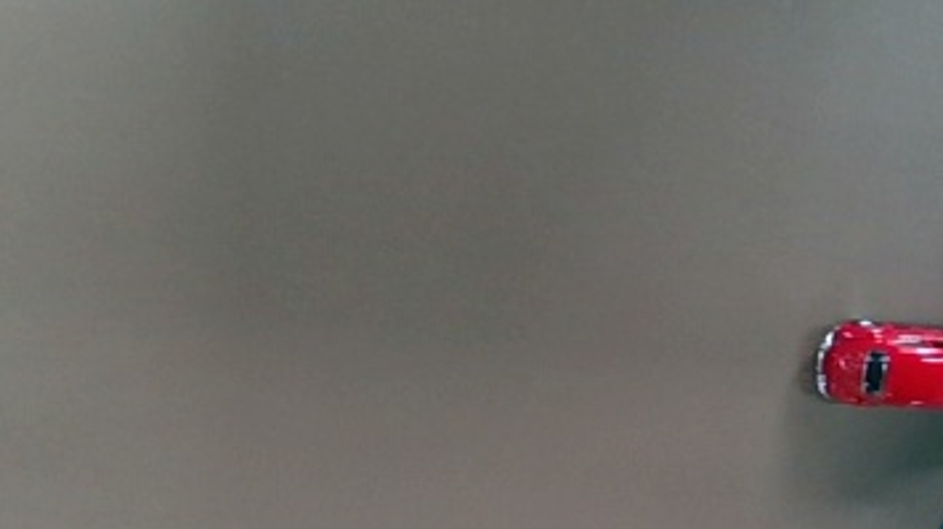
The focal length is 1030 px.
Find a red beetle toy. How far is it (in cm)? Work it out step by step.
Location: (875, 365)
Edge pixels: (917, 405), (920, 326)
Span in the image = sqrt((920 - 917)^2 + (405 - 326)^2) = 79 px
True span ≈ 4.2 cm
Distance from the camera = focal length * true span / span in the image = 1030 * 4.2 / 79 = 54.8 cm
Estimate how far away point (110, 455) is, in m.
0.582
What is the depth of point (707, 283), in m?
0.554
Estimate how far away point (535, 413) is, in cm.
57.5
